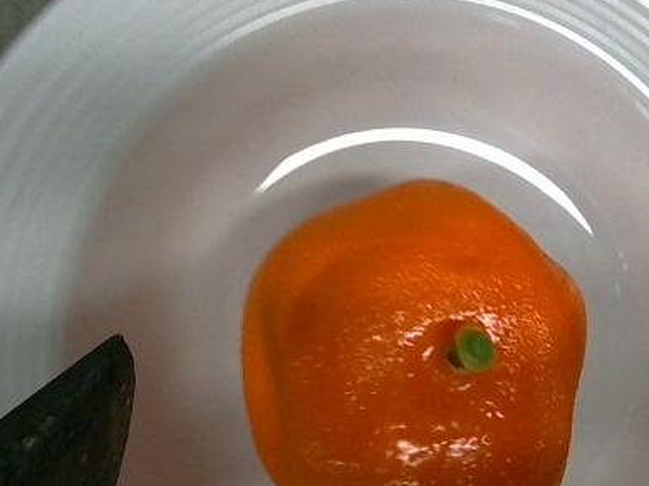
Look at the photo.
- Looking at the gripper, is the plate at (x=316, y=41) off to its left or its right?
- Left.
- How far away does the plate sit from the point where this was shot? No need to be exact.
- 16 centimetres.
